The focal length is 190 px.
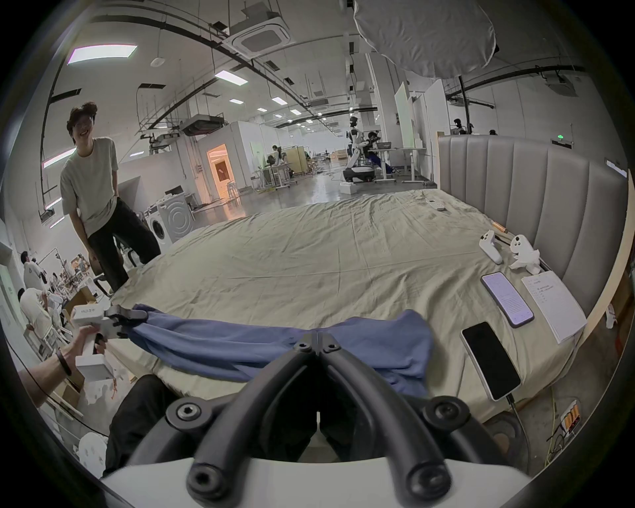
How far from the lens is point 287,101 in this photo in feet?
19.297

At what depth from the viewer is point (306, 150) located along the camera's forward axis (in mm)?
6734

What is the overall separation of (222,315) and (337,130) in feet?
25.886

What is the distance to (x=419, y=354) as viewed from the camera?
242 millimetres

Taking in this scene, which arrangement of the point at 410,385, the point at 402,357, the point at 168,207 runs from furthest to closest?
1. the point at 168,207
2. the point at 402,357
3. the point at 410,385

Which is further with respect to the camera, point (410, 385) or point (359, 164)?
point (359, 164)

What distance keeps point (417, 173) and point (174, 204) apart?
495.8 cm

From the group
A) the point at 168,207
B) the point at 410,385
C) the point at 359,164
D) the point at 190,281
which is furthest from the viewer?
the point at 359,164

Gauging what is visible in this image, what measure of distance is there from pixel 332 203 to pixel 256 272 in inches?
27.66

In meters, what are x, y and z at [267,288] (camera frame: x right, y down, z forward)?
(-0.136, 0.093, 0.494)

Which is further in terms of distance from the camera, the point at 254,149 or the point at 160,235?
the point at 254,149

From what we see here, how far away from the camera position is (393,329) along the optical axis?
29.1 cm

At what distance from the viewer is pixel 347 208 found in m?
0.963

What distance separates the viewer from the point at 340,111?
6059 millimetres

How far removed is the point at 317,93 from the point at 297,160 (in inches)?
125.43

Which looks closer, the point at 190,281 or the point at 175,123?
the point at 190,281

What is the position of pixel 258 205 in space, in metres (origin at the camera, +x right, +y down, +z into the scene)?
(-1.406, -1.166, 4.234)

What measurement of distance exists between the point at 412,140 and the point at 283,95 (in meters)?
5.853

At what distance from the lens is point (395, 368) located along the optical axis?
237 millimetres

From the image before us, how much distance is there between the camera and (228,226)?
46.57 inches

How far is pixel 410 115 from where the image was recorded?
9.179 feet

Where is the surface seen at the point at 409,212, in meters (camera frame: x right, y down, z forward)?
(0.411, -0.187, 0.765)

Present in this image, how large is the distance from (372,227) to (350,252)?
0.191m
